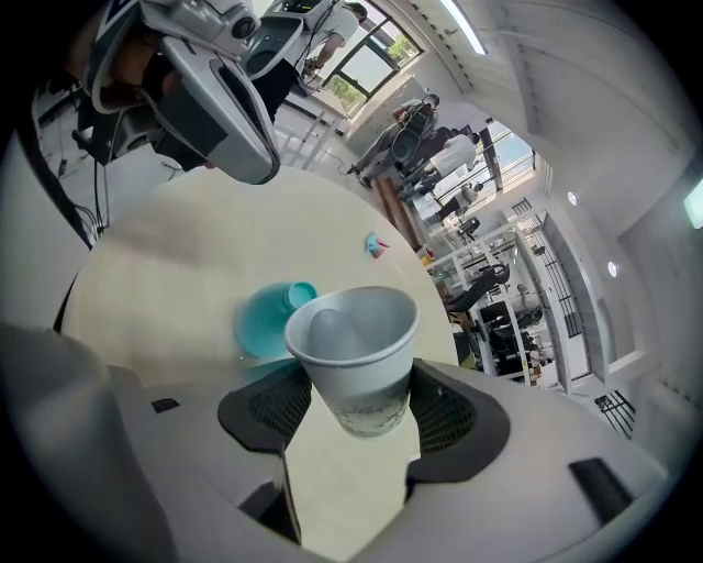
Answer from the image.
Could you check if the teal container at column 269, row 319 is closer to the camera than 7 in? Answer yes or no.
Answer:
yes
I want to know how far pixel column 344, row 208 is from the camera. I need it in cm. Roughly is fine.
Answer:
Looks like 46 cm.
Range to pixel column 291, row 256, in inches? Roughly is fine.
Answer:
About 11 in.
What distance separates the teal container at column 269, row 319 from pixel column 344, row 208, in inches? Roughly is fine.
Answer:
That's roughly 16 in.
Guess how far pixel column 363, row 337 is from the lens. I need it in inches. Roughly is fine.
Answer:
4 in, roughly.
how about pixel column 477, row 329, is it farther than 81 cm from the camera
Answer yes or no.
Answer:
yes
